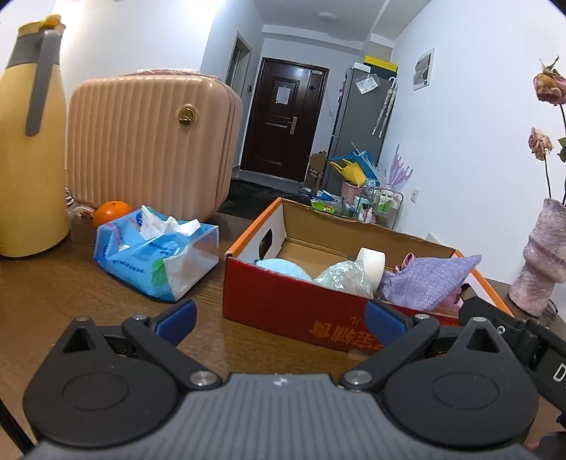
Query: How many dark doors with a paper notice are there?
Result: There is one dark door with a paper notice.
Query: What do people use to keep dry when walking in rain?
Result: An umbrella or raincoat
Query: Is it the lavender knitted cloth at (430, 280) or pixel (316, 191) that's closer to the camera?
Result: lavender knitted cloth at (430, 280)
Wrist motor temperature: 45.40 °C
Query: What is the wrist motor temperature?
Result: The wrist motor temperature is 45.40 °C.
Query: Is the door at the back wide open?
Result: No, the door at the back is closed.
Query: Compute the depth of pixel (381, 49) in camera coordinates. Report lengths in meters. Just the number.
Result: 2.73
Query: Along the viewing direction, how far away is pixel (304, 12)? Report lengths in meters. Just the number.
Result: 2.74
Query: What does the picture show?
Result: A black gripper is over a brown table holding an open red box of assorted items, a pink ribbed case, a blue-and-white packet, a yellow jug and a vase, with a dark door behind.
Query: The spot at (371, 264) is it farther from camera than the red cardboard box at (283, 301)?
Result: yes
